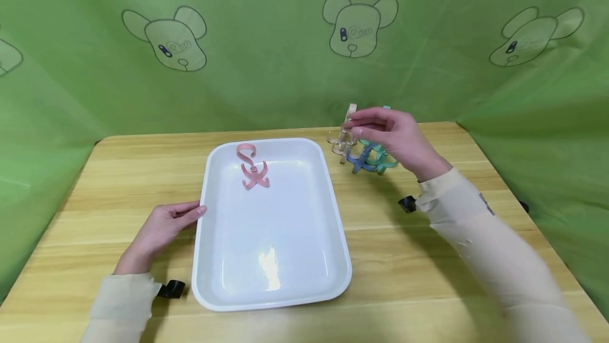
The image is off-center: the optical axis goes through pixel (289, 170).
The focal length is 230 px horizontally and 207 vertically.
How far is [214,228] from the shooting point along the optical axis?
1.490ft

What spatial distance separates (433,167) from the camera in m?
0.311

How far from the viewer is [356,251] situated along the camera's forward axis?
440 mm

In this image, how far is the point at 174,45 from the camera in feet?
1.283

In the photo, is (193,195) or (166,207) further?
(193,195)

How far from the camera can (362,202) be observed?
0.493 meters

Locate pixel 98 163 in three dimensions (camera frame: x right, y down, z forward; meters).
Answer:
(-0.472, -0.019, 0.567)

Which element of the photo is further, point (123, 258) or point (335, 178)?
point (335, 178)

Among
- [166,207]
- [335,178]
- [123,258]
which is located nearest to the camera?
[123,258]

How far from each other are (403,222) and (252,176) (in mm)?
340

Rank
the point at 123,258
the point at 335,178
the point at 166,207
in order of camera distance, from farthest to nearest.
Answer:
the point at 335,178 > the point at 166,207 > the point at 123,258

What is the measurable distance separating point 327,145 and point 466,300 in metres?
0.433

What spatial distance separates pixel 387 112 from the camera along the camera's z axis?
350mm

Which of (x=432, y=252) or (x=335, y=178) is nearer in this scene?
(x=432, y=252)

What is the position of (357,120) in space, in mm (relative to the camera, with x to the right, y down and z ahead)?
(112, -91, 383)

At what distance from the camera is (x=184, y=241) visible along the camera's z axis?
17.97 inches

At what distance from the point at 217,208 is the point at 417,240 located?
1.335 feet

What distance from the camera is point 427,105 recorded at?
23.13 inches

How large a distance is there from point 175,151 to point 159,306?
15.10 inches

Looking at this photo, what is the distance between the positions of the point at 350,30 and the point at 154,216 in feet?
1.606

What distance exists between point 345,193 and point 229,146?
28.3 cm

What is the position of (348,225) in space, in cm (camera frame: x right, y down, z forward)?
(11.6, 12.4, 46.1)

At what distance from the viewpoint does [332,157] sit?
1.909ft
